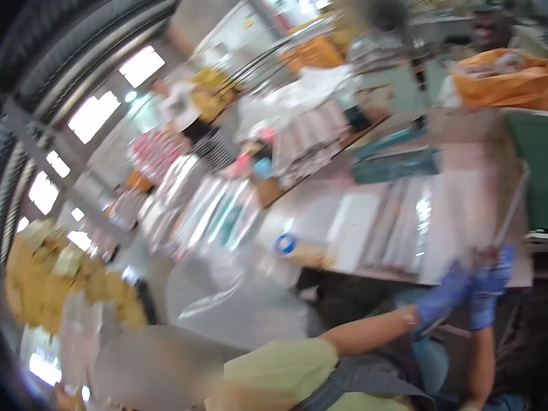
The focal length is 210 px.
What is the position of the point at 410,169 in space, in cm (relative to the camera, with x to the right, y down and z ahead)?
(41.5, -10.8, 54.8)

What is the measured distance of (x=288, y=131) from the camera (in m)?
0.854

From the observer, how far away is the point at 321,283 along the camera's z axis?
0.972m

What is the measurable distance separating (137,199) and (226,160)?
19.727 ft

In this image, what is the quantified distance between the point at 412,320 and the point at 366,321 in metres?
0.077

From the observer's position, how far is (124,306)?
2373mm

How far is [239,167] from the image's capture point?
1.324m

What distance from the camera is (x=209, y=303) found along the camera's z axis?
504mm

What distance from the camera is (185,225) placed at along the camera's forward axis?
4.740ft

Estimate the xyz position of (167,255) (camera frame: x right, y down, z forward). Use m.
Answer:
(-0.891, 0.422, 1.579)

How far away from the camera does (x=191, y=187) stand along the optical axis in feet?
5.807

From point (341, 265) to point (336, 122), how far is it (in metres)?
0.497

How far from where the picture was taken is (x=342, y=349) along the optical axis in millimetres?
289

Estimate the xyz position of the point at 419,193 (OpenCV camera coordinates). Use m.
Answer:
(0.408, -0.031, 0.499)

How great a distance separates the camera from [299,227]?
0.744 metres
